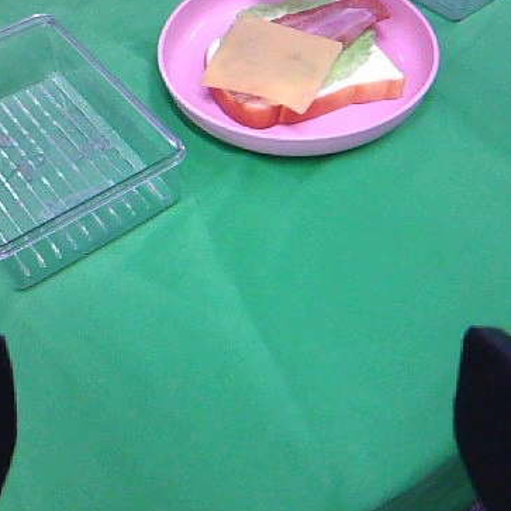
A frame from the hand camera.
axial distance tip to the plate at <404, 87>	406 mm
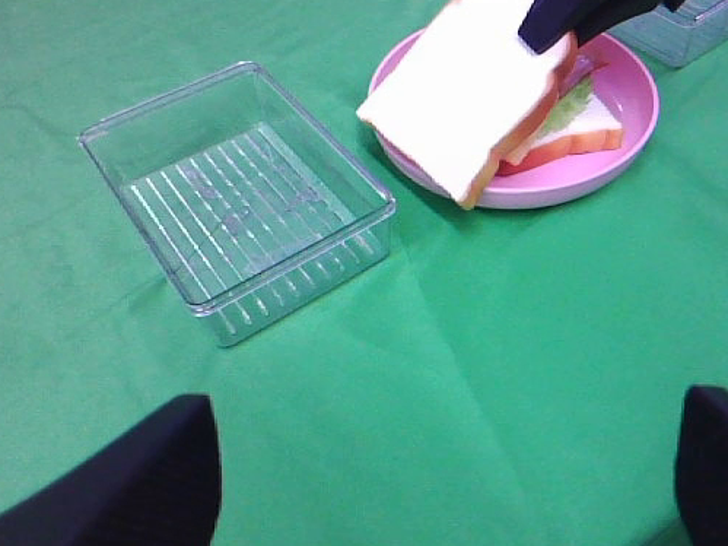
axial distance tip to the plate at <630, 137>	403 mm
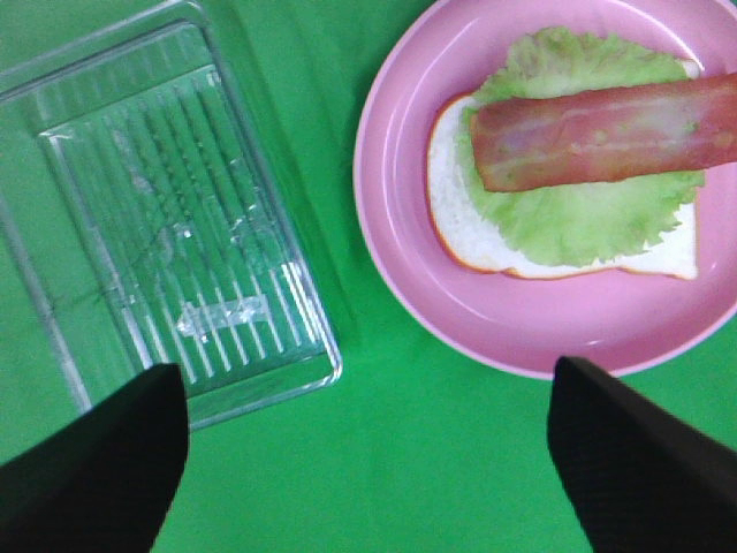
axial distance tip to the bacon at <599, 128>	175 mm
